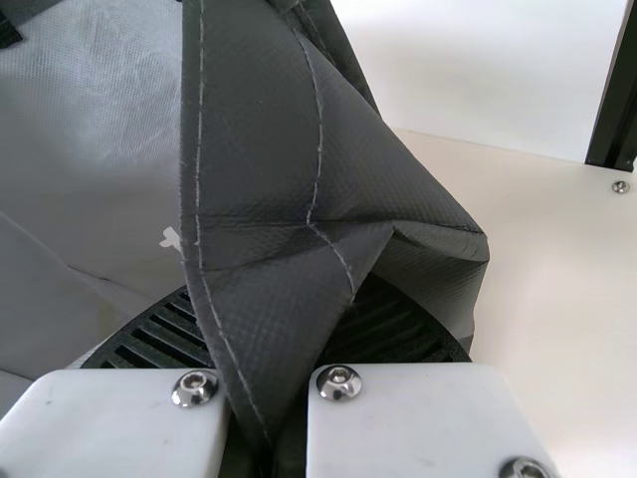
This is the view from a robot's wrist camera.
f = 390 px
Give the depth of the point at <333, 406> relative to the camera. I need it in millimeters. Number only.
63
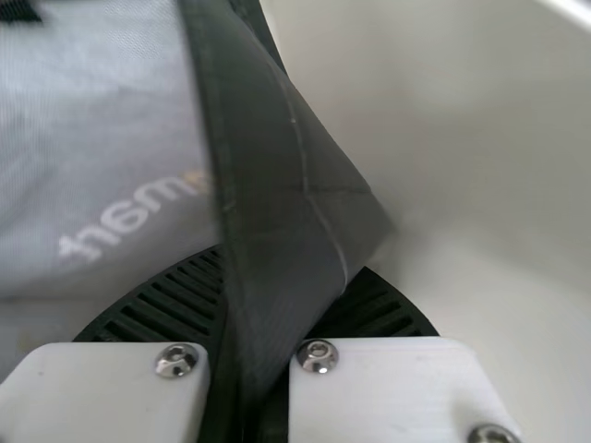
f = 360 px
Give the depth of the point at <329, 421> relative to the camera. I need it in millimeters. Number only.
57
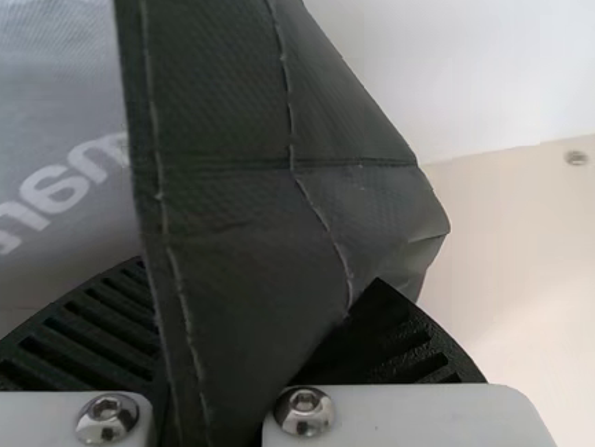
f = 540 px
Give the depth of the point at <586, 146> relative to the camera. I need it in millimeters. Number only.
480
